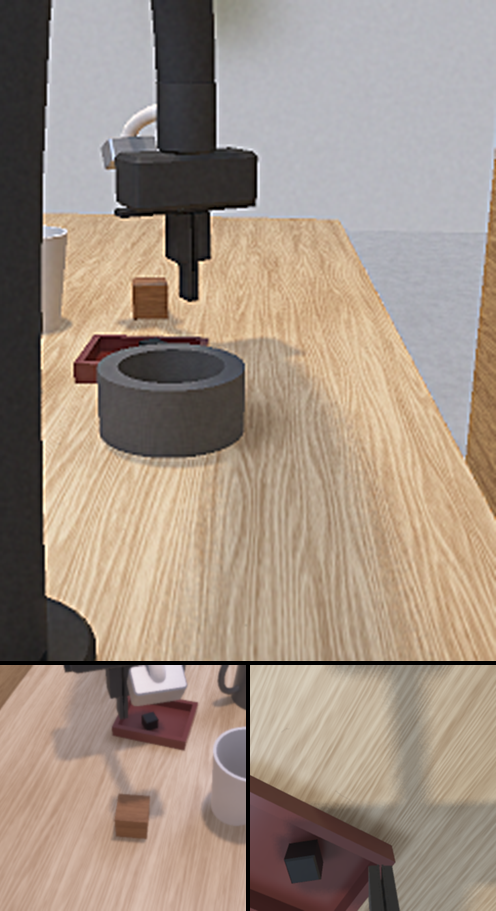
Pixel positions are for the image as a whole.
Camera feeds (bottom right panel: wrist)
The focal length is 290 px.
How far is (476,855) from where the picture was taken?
201mm

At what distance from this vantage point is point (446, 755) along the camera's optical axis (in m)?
0.170

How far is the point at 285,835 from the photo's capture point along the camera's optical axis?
181mm

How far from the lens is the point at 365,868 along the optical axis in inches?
7.69

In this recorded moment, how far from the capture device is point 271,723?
0.155 m

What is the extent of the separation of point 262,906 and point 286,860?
1.94 inches

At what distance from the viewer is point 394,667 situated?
0.149 m

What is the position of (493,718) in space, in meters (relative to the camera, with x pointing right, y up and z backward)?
(0.066, 0.039, -0.164)

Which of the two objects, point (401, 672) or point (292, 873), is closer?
point (401, 672)

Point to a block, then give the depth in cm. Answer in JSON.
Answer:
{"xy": [304, 861], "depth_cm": 16.8}

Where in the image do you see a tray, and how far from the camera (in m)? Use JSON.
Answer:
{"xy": [263, 846], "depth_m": 0.183}

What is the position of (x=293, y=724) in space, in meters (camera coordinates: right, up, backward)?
(-0.043, 0.035, -0.156)

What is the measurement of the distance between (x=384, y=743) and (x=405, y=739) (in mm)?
12

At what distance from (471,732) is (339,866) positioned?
118mm

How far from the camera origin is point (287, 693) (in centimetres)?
15.0

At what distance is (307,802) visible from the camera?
6.94 inches

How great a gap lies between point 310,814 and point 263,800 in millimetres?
27
